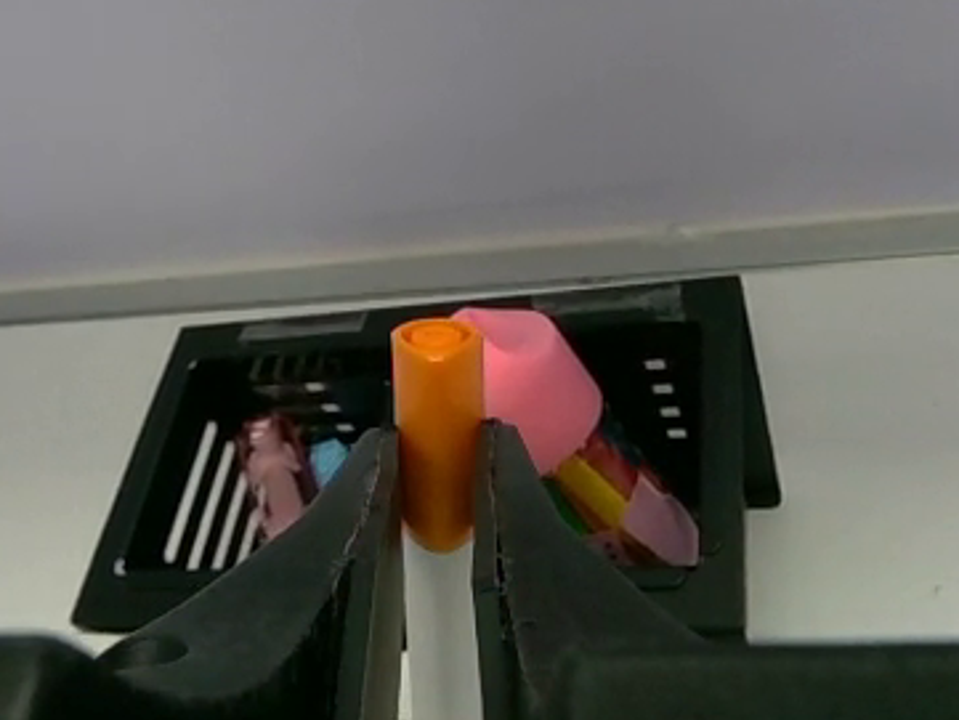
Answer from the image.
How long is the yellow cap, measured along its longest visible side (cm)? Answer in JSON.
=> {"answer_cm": 3.2}
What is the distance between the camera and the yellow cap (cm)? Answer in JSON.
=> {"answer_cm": 13.2}
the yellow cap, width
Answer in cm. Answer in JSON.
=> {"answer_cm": 1.0}
